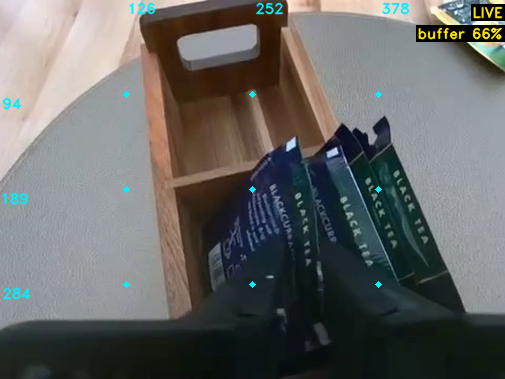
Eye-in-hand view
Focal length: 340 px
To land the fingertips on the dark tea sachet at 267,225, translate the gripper 0.010 meters to the left, 0.008 meters up and 0.001 meters forward.
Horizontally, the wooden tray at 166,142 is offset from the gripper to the left.
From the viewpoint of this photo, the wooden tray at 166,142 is 0.140 meters away.
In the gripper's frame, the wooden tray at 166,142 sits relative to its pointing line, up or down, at 0.025 meters up.
